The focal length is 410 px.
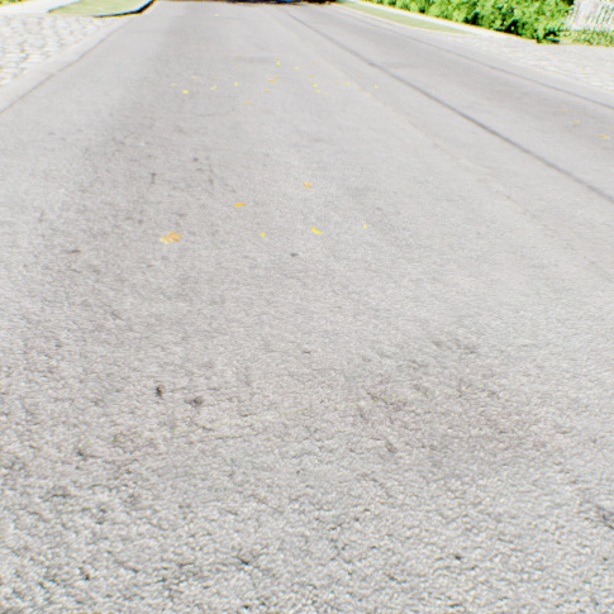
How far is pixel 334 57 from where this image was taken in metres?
8.59

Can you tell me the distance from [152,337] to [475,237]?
2.14 meters

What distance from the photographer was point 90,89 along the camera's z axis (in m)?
5.37

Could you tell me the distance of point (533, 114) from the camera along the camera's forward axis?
5546 mm

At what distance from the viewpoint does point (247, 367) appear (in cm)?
177

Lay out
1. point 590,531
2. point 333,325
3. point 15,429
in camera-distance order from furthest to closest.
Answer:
point 333,325, point 15,429, point 590,531

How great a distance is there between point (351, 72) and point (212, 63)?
8.05ft

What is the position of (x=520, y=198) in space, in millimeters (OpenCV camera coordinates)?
(1775, -899, 3304)

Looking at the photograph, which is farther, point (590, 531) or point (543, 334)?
point (543, 334)

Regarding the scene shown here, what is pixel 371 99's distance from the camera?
5798 mm

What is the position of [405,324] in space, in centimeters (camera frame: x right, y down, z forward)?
(50, 9, 202)

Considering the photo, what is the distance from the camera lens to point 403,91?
6294mm

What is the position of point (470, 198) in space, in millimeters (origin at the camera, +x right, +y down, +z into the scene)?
(1327, -879, 3247)

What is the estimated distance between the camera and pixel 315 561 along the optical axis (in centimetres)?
117

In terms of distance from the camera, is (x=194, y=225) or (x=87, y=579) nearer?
(x=87, y=579)

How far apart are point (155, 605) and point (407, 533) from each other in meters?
0.74

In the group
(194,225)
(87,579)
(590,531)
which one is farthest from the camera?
(194,225)

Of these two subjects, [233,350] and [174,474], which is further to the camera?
[233,350]

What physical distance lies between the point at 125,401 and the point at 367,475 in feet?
3.20

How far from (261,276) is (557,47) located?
1548 centimetres

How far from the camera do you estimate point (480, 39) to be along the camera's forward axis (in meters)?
12.7

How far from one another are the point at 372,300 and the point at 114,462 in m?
1.39

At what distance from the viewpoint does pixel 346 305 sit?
2123 millimetres
